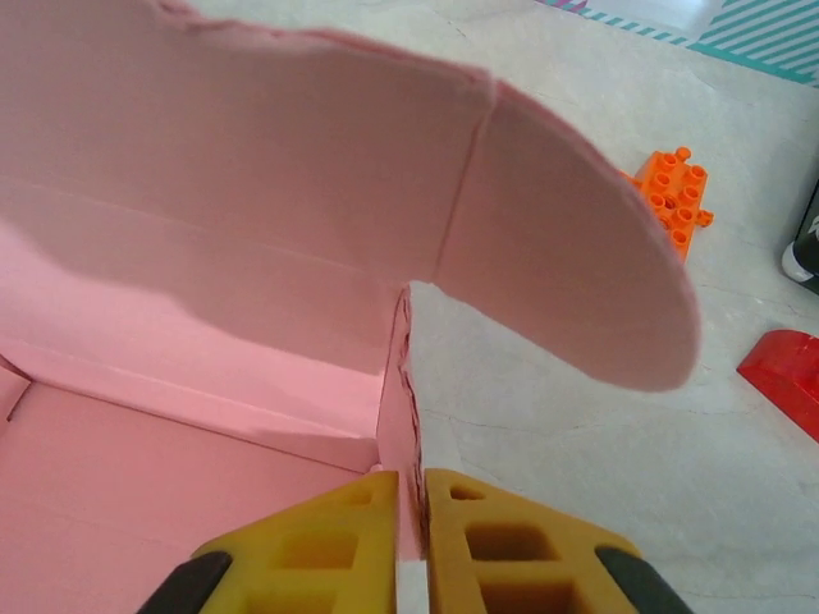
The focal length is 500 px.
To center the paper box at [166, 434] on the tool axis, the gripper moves 97 mm to the left and 62 mm down.
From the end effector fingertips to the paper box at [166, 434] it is 146 mm.
